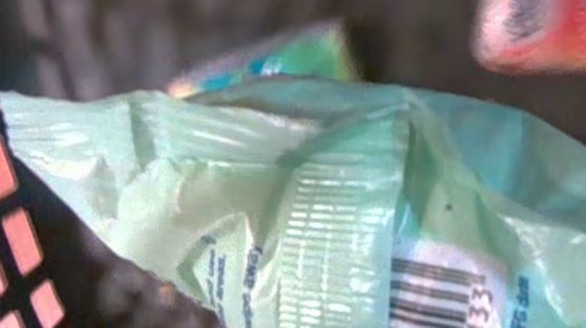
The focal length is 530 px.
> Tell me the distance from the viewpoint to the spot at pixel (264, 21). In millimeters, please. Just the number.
198
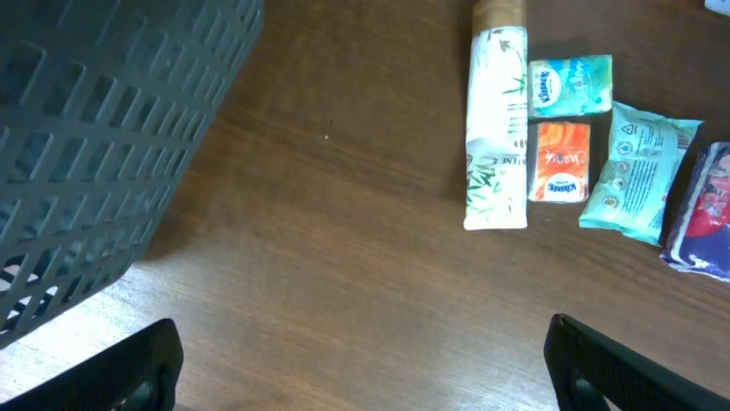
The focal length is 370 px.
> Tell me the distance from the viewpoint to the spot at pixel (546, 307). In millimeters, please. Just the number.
385
